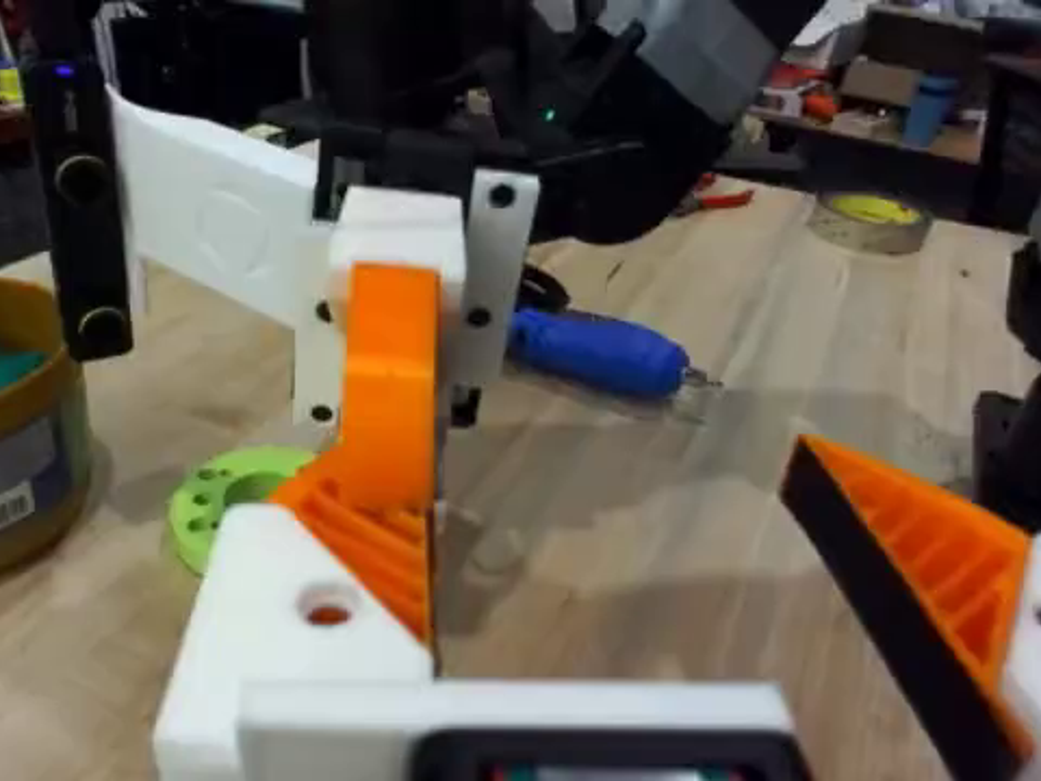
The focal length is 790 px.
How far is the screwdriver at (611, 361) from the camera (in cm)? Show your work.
Actual span: about 4.6 cm
Opposite edges: (605, 391), (621, 322)
Span in pixels = sqrt((621 - 605)^2 + (391 - 322)^2) = 71 px
Depth = focal length * actual span / span in pixels = 790 * 4.6 / 71 = 51.2 cm
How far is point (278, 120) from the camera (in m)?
0.831
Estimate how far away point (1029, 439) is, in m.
0.420
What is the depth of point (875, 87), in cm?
194.0
